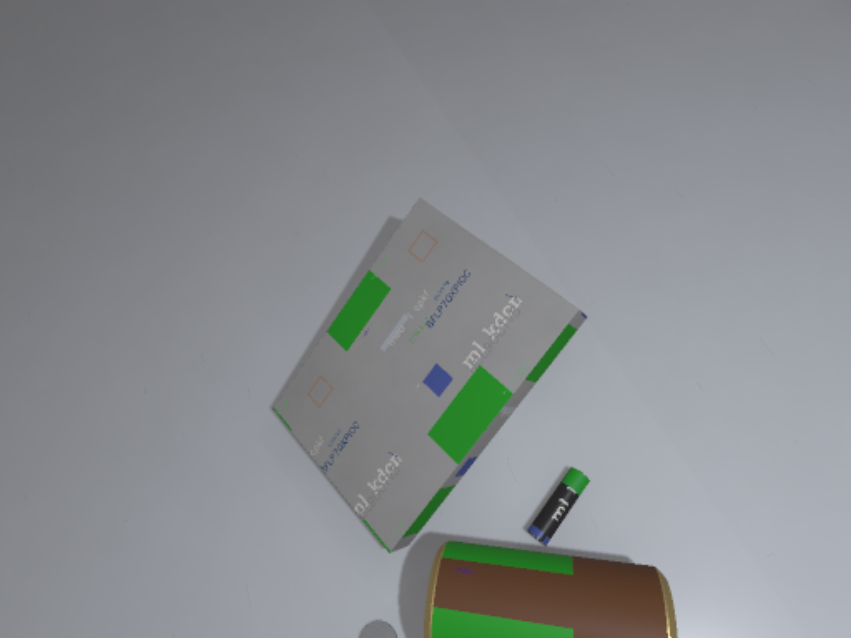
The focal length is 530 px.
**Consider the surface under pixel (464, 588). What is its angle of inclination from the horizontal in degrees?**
roughly 14 degrees

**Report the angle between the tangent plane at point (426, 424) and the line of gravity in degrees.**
roughly 67 degrees

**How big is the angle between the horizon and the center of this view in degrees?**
roughly 59 degrees

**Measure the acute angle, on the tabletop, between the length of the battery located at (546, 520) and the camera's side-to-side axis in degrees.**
roughly 50 degrees

